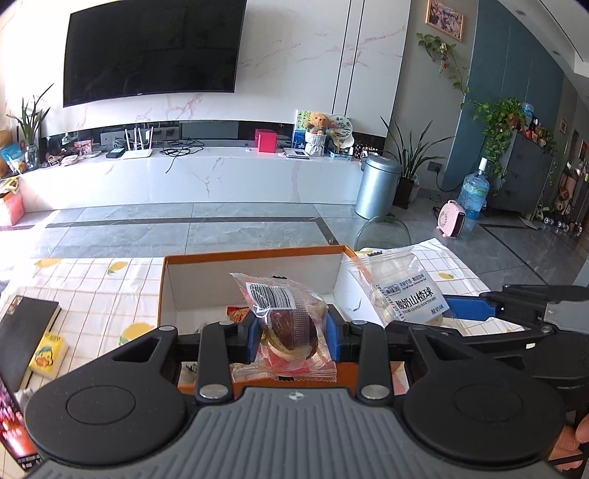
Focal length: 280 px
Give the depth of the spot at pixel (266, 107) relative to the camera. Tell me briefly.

The z-distance from the camera to the spot at pixel (266, 107) is 1645mm.

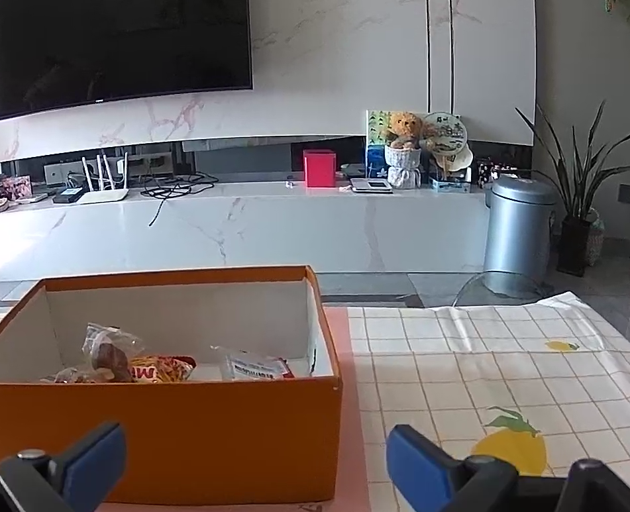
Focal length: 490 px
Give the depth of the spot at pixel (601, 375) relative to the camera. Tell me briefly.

The z-distance from the camera to the spot at pixel (601, 375) is 510mm.

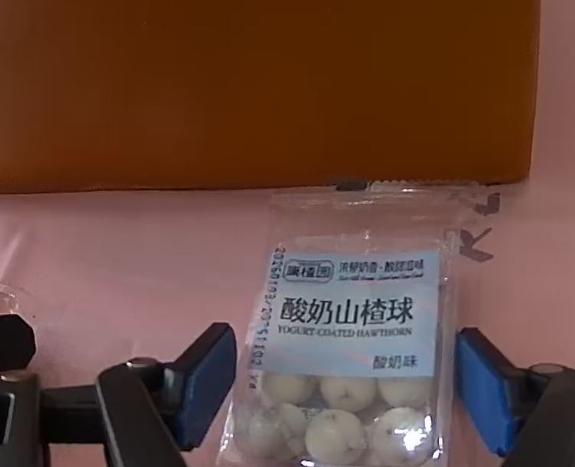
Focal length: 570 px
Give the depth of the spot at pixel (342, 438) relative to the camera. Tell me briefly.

The z-distance from the camera to the spot at pixel (342, 438) is 128mm.

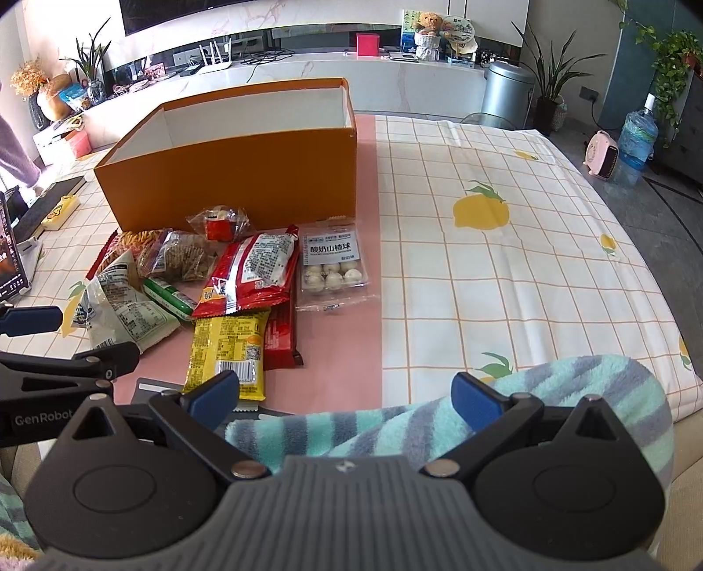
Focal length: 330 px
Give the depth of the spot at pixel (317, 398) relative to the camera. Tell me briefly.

The z-distance from the camera to the spot at pixel (317, 398) is 246mm.

